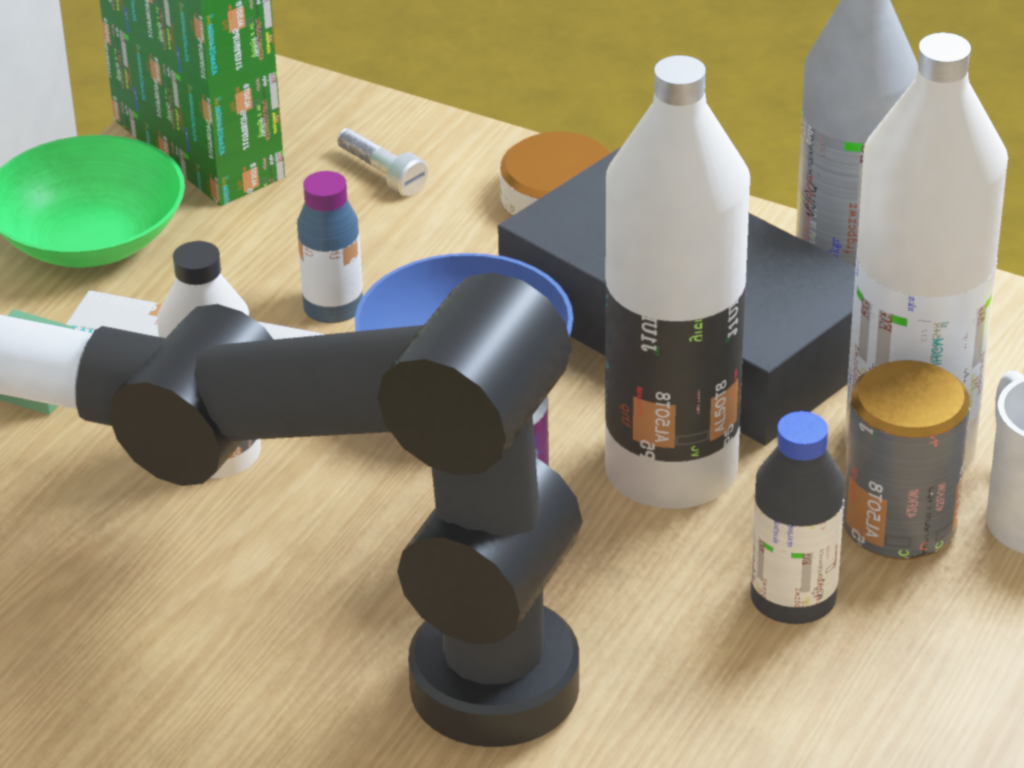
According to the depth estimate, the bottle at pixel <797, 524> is 181cm from the camera.
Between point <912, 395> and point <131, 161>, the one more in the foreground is point <912, 395>.
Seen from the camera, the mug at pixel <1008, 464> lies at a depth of 188cm.
